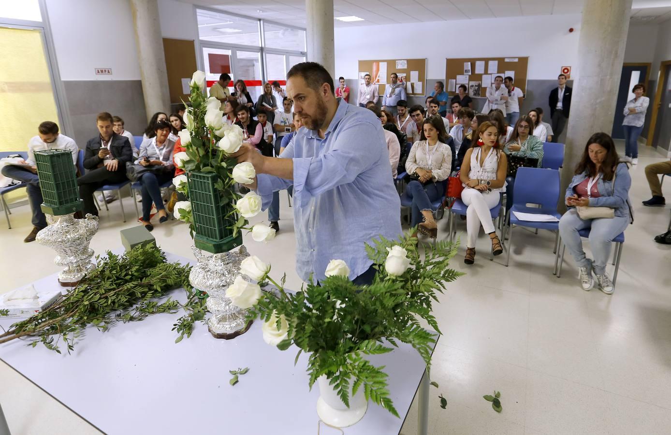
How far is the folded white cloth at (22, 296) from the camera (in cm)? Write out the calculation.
Edges: (3, 303), (37, 292)
Real span ≈ 15.0 cm
Span in the image = √((37 - 3)² + (303 - 292)²) = 36 px
Focal length ≈ 420 px
Distance from the camera = focal length × real span / span in the image = 420 × 15.0 / 36 = 175.0 cm
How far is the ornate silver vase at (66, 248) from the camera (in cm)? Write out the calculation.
Edges: (69, 213), (69, 286)
Real span ≈ 34.4 cm
Span in the image = 286 - 213 = 73 px
Distance from the camera = focal length × real span / span in the image = 420 × 34.4 / 73 = 197.9 cm
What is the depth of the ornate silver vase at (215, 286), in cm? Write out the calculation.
Edges: (221, 253), (223, 339)
Real span ≈ 31.5 cm
Span in the image = √((223 - 221)² + (339 - 253)²) = 86 px
Distance from the camera = focal length × real span / span in the image = 420 × 31.5 / 86 = 153.8 cm
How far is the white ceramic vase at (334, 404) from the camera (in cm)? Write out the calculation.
Edges: (325, 376), (325, 424)
Real span ≈ 13.1 cm
Span in the image = 424 - 376 = 48 px
Distance from the camera = focal length × real span / span in the image = 420 × 13.1 / 48 = 114.6 cm
